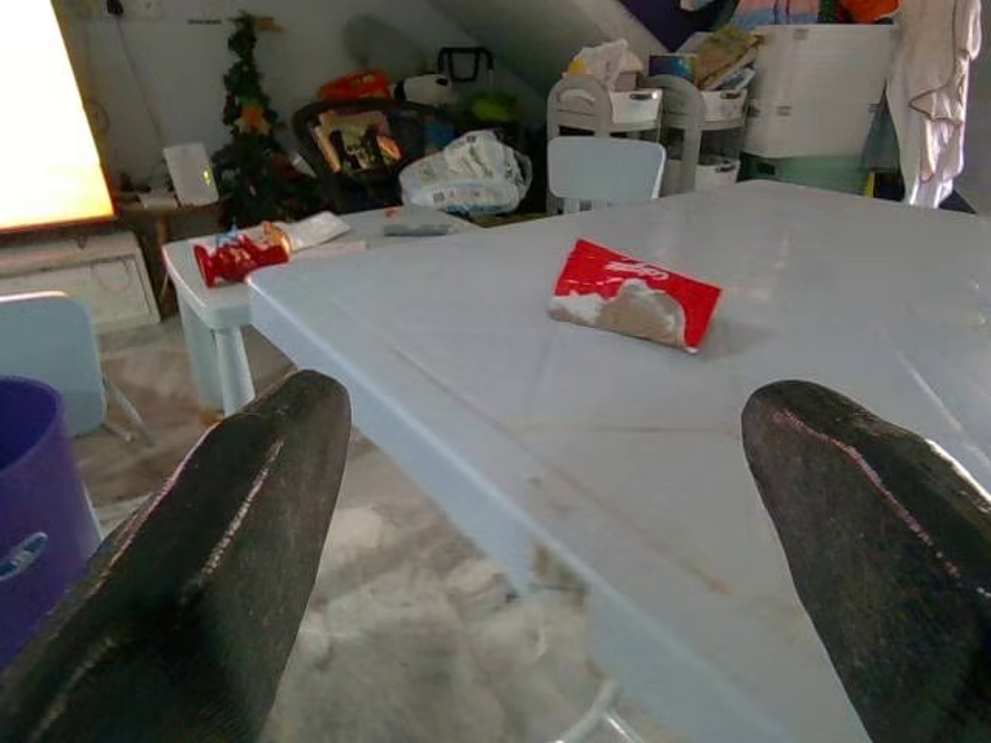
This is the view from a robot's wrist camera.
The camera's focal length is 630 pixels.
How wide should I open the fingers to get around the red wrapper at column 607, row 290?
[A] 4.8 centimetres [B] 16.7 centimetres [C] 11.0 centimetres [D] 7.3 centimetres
[A] 4.8 centimetres
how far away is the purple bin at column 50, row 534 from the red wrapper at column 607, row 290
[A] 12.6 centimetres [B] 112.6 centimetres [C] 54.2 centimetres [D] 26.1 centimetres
[C] 54.2 centimetres
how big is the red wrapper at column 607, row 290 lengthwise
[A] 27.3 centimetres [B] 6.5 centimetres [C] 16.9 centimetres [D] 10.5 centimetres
[D] 10.5 centimetres
